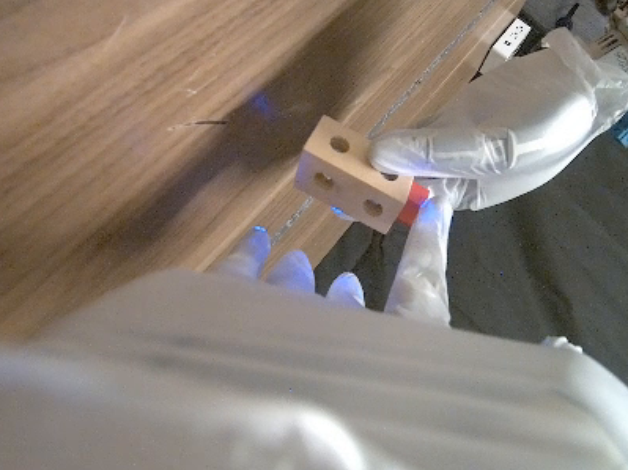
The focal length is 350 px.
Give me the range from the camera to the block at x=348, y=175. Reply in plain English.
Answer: About 19.0 centimeters.
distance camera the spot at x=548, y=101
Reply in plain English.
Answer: Maybe 17.6 centimeters.
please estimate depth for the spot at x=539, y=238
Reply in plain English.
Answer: About 67.1 centimeters from the camera.
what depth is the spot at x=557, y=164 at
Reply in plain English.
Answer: The spot at x=557, y=164 sits about 18.8 centimeters away.
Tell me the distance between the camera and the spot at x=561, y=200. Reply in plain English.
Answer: 70.1 centimeters.
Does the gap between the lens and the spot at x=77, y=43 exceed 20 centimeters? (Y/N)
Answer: N.
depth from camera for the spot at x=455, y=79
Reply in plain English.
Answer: 67.3 centimeters, roughly.
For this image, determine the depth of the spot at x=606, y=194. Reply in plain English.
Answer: The spot at x=606, y=194 sits about 70.7 centimeters away.
